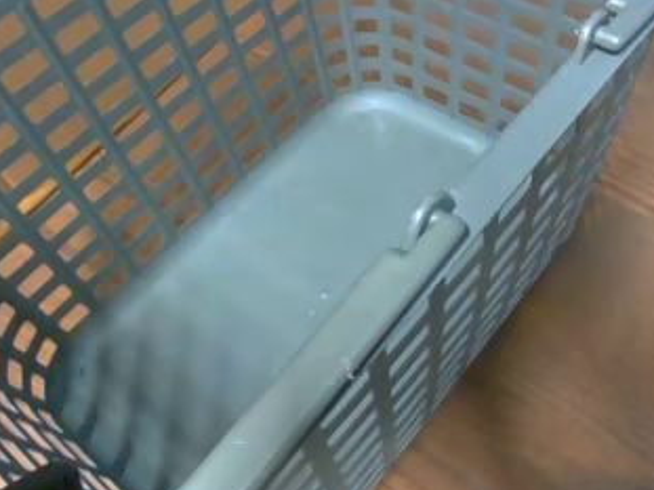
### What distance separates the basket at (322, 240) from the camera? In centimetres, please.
50.1 centimetres

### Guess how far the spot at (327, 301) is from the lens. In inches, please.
18.7 inches

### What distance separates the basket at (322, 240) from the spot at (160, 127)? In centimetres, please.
13.8 centimetres

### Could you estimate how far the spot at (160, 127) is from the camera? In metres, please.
0.446 metres

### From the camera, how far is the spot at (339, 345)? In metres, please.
0.175 metres

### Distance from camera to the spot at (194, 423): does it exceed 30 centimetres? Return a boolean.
true

